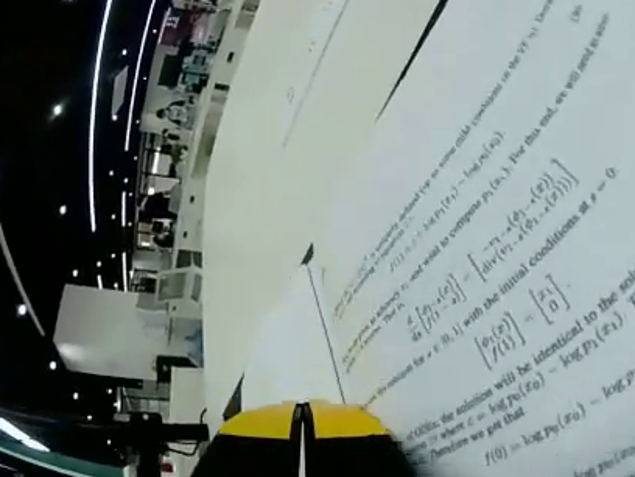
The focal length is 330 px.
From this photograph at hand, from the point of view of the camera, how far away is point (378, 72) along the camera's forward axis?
140 millimetres

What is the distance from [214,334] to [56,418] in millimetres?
345

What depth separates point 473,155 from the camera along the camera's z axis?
7.7cm

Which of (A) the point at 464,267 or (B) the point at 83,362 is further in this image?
(B) the point at 83,362

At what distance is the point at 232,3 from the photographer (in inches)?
91.13

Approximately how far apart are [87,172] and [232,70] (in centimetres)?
380.4

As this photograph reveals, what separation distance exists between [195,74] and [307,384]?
5.807 m

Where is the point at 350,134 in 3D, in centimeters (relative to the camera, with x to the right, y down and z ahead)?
(1.7, -5.2, 15.8)

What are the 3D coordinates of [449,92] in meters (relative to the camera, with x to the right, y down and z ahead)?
(0.040, -0.044, 0.087)

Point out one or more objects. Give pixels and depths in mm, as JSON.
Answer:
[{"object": "printed page", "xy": [562, 256], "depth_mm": 52}]

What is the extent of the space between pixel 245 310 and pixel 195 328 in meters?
3.778

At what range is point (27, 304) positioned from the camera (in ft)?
8.718

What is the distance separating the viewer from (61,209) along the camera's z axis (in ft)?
11.928

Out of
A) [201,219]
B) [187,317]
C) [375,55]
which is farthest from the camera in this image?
[187,317]

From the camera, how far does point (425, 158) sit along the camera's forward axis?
0.094m

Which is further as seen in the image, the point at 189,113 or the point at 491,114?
the point at 189,113

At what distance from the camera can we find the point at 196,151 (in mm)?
2445

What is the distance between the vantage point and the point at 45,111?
2.769m
